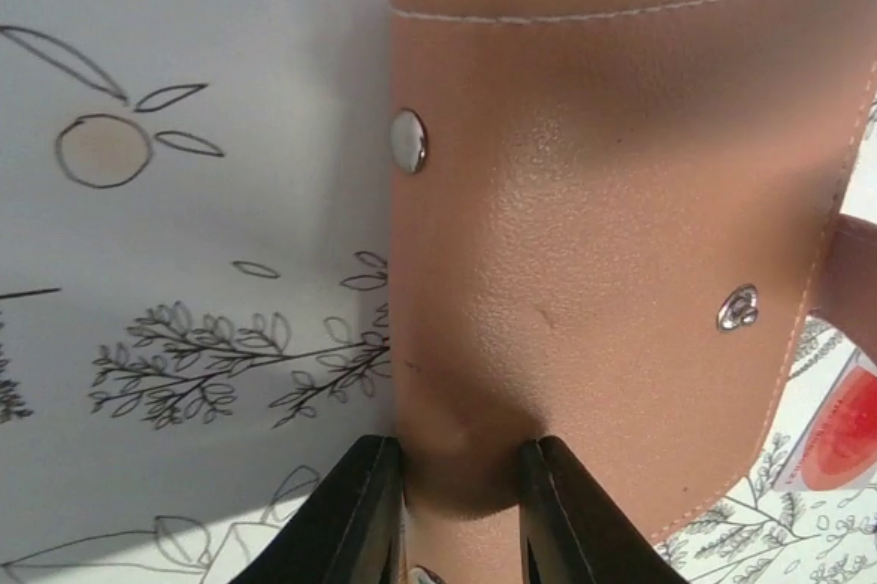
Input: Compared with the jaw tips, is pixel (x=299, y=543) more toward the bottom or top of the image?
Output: Bottom.
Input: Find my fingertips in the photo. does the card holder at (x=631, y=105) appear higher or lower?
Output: Higher.
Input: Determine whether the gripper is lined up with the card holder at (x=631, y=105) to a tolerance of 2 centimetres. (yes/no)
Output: No.
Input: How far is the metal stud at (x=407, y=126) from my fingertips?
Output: Approximately 5.3 centimetres.
